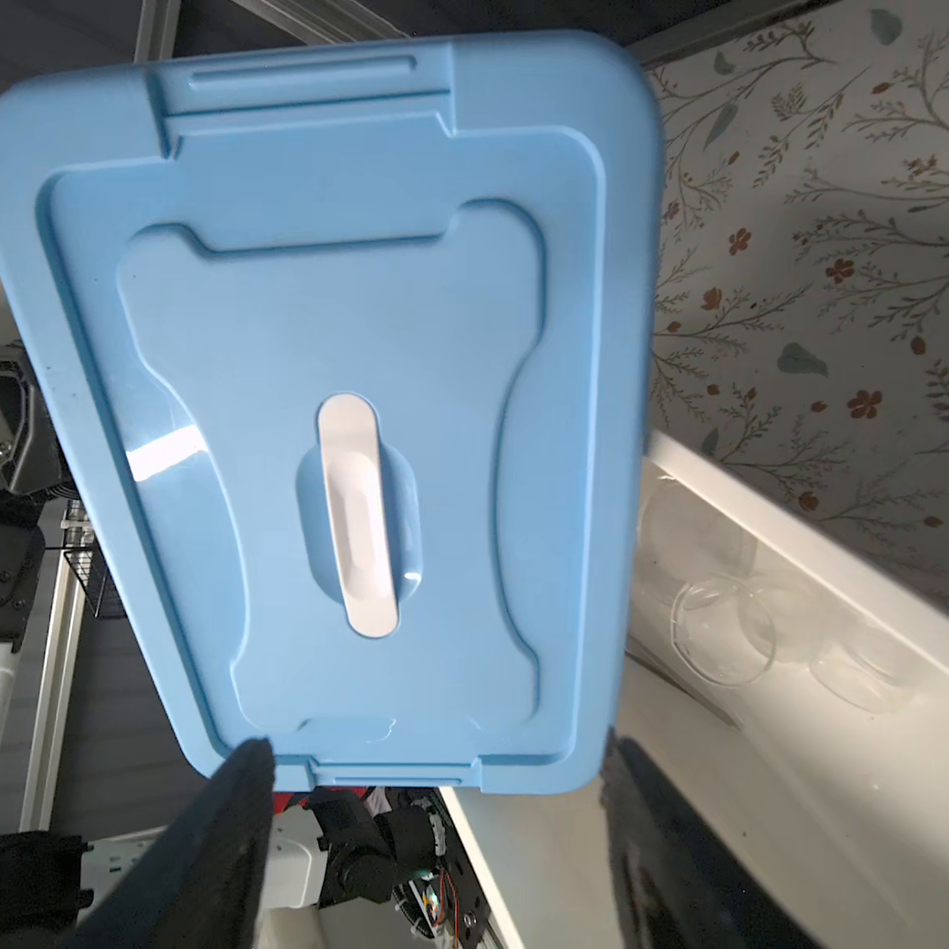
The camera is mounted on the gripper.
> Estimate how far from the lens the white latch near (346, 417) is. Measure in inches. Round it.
6
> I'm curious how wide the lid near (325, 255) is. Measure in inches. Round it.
7
